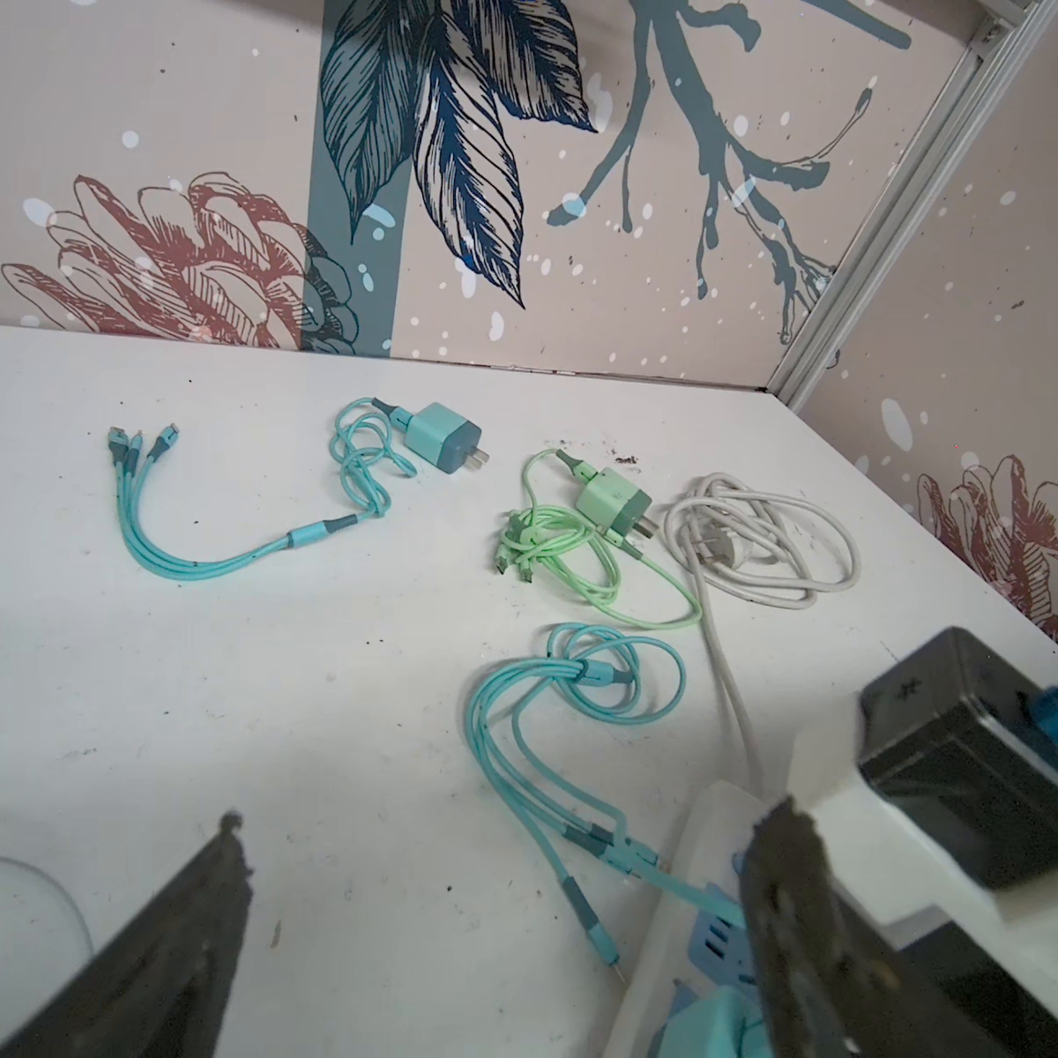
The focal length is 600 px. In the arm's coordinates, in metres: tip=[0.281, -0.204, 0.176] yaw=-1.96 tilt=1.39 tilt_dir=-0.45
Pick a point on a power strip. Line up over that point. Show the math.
Power strip: at (710, 825)
Spot straight below the gripper: below the picture
Error right in the picture ≈ 0.165 m
Error up in the picture ≈ 0.102 m
Picture right, in the arm's axes = (cos(yaw), sin(yaw)) = (cos(-1.96), sin(-1.96)) = (-0.379, -0.925)
Picture up, in the arm's axes = (-sin(yaw), cos(yaw)) = (0.925, -0.379)
Move = error right × picture right + error up × picture up = 0.165 × (-0.379, -0.925) + 0.102 × (0.925, -0.379) = (0.032, -0.191) m
Target = tip + move = (0.281, -0.204) + (0.032, -0.191) = (0.313, -0.395) m
Length of the move = √(0.032² + (-0.191)²) = 0.194 m
Lined up already (within 0.02 m)? 0.194 ≥ 0.02, so no
